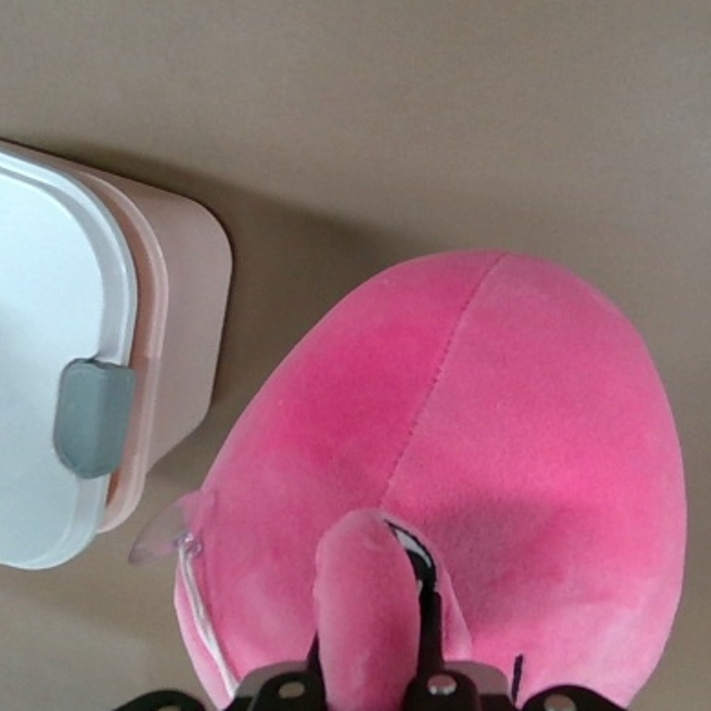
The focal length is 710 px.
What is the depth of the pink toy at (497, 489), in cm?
19.4
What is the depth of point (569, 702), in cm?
10.9
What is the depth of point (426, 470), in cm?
18.2
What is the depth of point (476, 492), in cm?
18.2
